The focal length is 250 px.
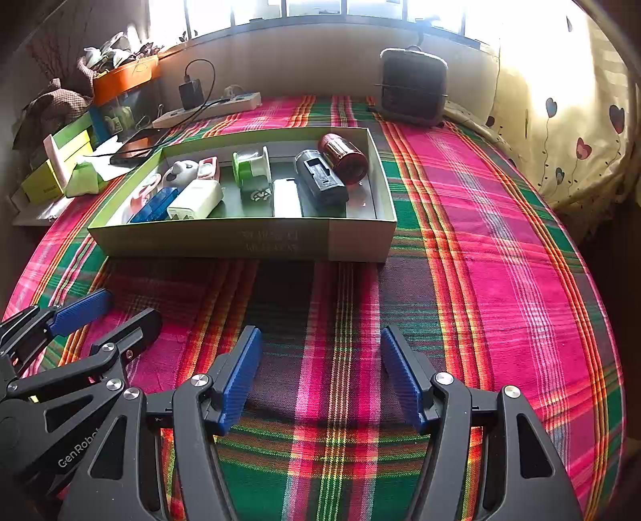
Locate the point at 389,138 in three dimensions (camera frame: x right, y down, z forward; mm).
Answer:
(94, -176, 289)

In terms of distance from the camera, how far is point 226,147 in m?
0.232

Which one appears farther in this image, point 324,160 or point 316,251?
point 324,160

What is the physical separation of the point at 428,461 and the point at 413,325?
0.089 meters

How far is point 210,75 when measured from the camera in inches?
17.93

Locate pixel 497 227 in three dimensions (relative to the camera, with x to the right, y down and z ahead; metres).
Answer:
(0.162, -0.038, 0.178)

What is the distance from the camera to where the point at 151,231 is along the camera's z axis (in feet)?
0.453

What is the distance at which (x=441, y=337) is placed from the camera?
0.122m

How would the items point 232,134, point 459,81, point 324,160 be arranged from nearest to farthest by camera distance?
point 324,160 < point 232,134 < point 459,81

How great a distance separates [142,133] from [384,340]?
0.537 meters

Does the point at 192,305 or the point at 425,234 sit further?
the point at 425,234

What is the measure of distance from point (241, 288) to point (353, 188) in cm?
12.7

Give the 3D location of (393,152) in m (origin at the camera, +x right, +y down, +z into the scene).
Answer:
(0.088, -0.139, 0.261)

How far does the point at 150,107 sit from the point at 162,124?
0.687 ft

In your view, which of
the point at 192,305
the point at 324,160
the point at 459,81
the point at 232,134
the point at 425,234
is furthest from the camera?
the point at 459,81

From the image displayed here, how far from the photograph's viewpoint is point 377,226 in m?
0.131

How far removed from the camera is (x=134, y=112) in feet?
1.382

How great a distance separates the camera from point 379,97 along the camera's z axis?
32.4 cm

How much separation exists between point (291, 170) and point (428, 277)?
0.160 meters

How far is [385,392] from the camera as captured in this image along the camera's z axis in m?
0.106

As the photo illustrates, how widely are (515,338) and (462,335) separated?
43mm

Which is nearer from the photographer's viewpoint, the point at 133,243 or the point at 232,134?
the point at 133,243

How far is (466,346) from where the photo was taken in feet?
0.383
